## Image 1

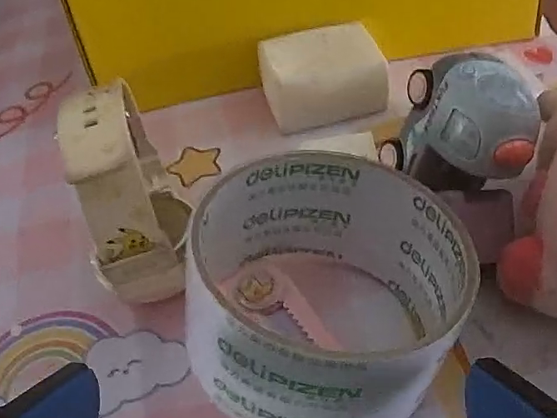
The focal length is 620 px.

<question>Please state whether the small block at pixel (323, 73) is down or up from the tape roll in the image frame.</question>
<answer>up</answer>
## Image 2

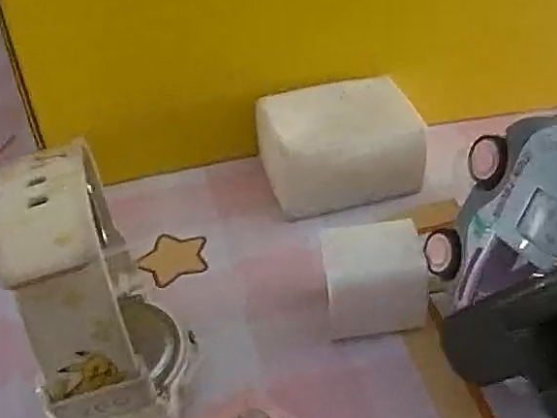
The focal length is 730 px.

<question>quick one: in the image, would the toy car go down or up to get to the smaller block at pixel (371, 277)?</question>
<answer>down</answer>
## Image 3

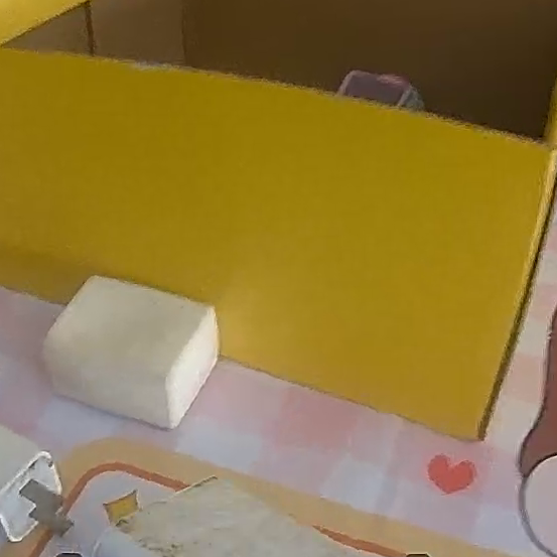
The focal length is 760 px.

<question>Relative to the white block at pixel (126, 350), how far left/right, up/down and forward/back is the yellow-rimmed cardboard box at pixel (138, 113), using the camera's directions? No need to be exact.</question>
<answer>right by 0 in, then up by 3 in, then back by 1 in</answer>
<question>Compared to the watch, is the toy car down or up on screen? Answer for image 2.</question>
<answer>up</answer>
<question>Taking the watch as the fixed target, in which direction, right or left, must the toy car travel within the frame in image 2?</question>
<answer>left</answer>
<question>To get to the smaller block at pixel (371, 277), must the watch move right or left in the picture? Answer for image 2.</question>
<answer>right</answer>
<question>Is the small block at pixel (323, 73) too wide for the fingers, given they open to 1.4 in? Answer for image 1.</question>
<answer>yes</answer>
